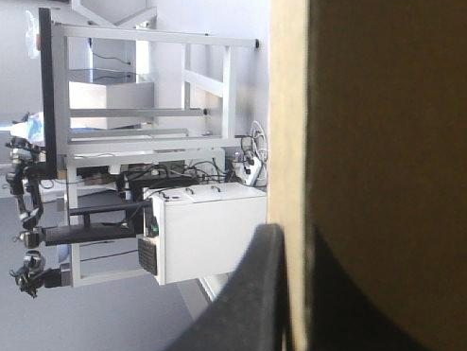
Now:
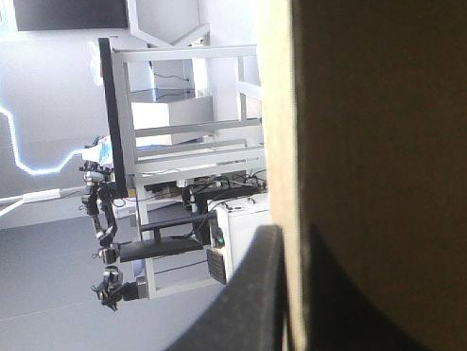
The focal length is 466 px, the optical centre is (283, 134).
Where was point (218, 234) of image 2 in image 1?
[153, 223]
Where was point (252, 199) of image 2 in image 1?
[191, 189]
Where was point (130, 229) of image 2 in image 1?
[56, 214]
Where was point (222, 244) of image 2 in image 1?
[156, 234]
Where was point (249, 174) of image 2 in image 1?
[188, 164]
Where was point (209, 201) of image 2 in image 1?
[145, 189]
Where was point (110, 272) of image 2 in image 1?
[31, 256]
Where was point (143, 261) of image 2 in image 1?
[69, 247]
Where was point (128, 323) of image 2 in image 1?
[47, 311]
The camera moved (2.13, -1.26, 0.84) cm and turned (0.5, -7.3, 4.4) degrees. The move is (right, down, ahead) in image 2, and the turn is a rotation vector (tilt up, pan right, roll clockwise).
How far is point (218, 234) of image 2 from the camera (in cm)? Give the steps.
In image 1: (153, 223)
Lens distortion: small
Without the rotation = (153, 223) rotated by (-0.5, 7.3, -4.4) degrees = (222, 232)
Disparity in x = 222 - 218 = 4 px, too small to triangulate
Depth ~ 253.0 cm
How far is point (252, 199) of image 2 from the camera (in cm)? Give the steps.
In image 1: (191, 189)
Lens distortion: small
Without the rotation = (191, 189) rotated by (-0.5, 7.3, -4.4) degrees = (256, 197)
Disparity in x = 256 - 252 = 4 px, too small to triangulate
Depth ~ 268.3 cm
